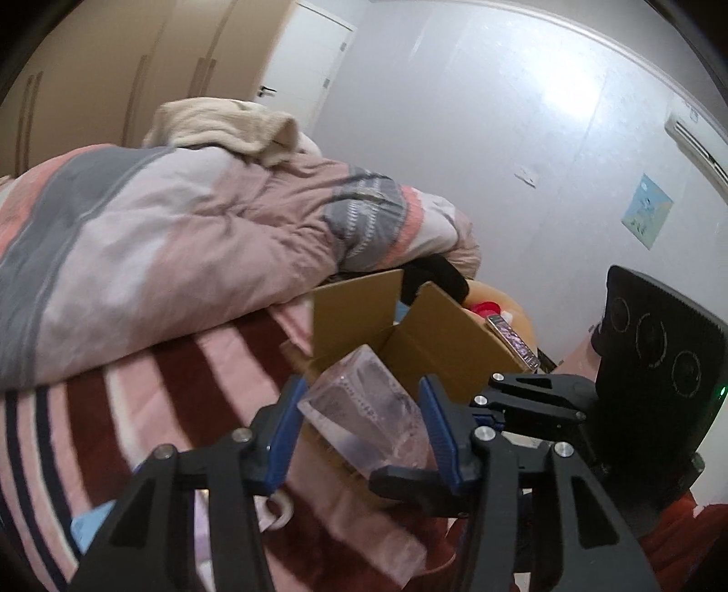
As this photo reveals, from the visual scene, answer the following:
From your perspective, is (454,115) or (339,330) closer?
(339,330)

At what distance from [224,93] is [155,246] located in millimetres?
1797

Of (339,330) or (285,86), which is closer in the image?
(339,330)

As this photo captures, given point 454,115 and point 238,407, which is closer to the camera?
point 238,407

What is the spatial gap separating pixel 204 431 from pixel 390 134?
2.381m

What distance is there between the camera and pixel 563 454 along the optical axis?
6.1cm

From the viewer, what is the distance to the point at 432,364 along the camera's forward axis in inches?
12.68

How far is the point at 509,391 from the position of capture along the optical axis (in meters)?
0.144

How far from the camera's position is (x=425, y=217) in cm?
59.6

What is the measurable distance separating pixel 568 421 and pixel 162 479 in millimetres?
173

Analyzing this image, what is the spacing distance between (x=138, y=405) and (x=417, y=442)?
31.1cm

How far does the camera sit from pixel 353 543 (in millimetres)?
215

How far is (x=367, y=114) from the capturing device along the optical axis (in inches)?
80.90

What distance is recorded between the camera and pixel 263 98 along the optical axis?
189.3 cm

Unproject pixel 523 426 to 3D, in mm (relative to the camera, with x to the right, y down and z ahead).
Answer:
(86, 63, 122)

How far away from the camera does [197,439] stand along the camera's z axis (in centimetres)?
24.0

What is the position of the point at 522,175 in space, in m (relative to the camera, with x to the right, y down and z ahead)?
(1.040, -0.872, 1.462)

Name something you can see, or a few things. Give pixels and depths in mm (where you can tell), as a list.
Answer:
- clear plastic bottle (364, 405)
- beige blanket (228, 123): 514 mm
- open cardboard box (437, 328): 311 mm
- shiny flat case (514, 342): 497 mm
